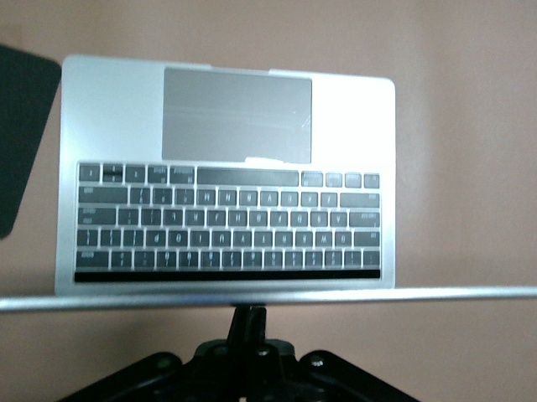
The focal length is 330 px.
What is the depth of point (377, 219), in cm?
31.2
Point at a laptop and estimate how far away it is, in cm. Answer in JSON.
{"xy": [239, 184], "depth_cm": 29.4}
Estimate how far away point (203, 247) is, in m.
0.29
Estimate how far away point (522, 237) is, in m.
0.34
